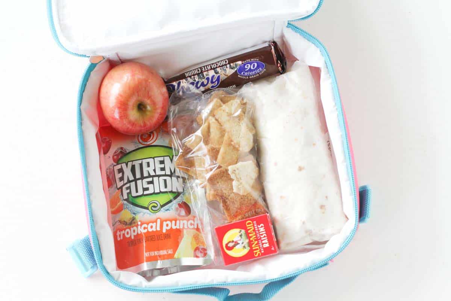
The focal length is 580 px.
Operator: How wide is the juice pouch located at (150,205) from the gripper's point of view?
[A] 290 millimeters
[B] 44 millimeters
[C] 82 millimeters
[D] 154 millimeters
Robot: C
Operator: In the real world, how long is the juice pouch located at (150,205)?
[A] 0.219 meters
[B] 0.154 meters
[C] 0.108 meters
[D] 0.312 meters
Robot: B
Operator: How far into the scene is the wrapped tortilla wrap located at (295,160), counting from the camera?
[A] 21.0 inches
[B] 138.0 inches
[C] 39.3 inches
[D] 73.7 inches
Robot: A
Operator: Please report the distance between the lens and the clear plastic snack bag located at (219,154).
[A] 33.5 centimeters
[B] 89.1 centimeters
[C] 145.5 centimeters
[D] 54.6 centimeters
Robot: D
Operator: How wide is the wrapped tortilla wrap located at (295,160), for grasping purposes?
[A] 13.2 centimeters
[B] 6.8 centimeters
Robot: B
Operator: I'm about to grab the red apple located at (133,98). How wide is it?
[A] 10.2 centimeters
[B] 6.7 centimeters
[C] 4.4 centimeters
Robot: B
